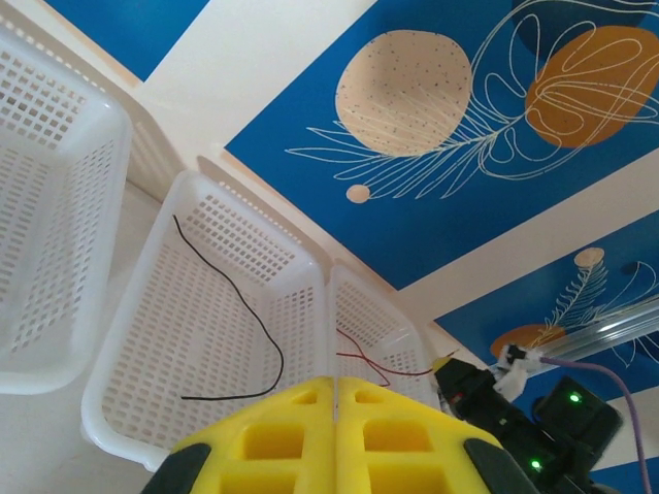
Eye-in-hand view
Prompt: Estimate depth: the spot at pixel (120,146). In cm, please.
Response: 45.0

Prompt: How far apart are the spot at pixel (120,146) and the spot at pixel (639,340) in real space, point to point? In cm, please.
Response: 99.0

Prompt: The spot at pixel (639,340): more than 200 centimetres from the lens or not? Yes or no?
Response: no

